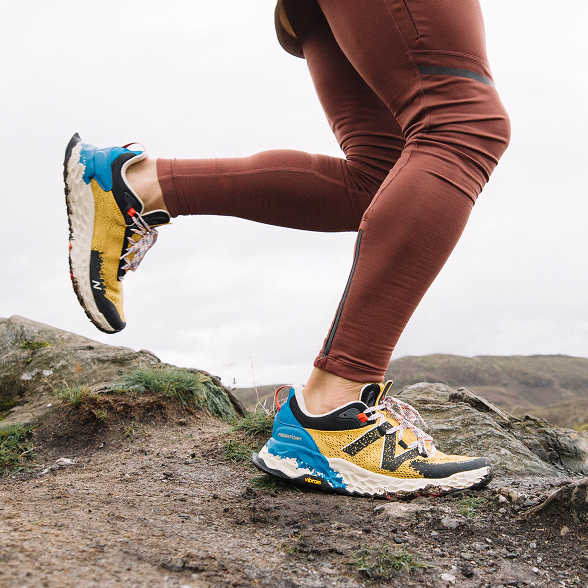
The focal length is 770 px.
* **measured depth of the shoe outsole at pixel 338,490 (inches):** 37.6
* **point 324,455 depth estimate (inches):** 37.6
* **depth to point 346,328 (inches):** 36.3
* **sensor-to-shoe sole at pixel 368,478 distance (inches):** 37.6
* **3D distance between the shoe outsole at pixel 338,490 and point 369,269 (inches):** 11.0
